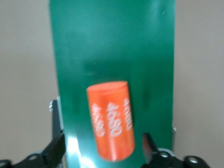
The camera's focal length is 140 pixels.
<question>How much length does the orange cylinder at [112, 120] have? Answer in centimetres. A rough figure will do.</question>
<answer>~9 centimetres</answer>
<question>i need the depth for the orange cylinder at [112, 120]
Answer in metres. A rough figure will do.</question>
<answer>~0.15 metres</answer>
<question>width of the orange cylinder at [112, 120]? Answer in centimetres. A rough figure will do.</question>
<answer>~5 centimetres</answer>
